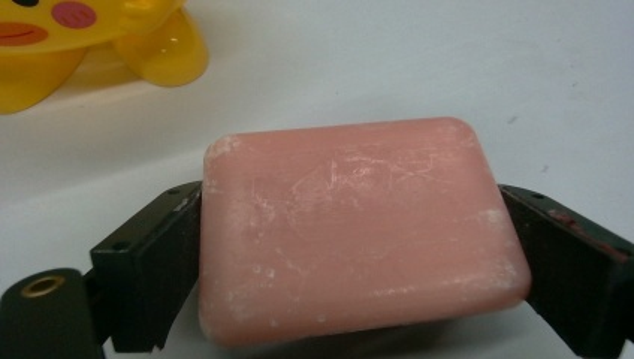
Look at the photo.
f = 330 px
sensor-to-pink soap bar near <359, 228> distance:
71 mm.
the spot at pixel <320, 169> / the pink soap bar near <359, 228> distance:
17 mm.
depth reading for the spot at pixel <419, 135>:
82 mm.
